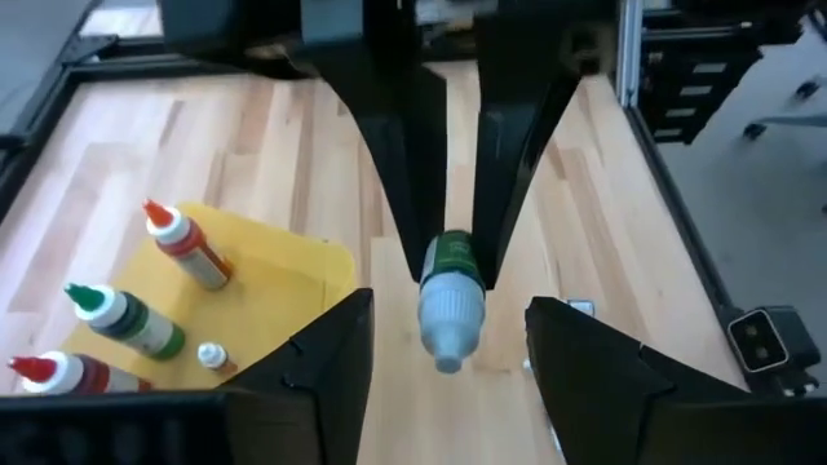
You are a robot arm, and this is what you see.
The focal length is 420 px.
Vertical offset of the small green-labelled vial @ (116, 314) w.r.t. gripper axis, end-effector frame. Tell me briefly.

About 101 mm down.

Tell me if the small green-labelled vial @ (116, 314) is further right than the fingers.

No.

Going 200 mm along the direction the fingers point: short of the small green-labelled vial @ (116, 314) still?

No.

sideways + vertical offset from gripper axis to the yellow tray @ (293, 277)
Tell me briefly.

Move 132 mm to the left and 123 mm down.

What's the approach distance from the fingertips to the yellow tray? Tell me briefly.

I'd say 276 mm.

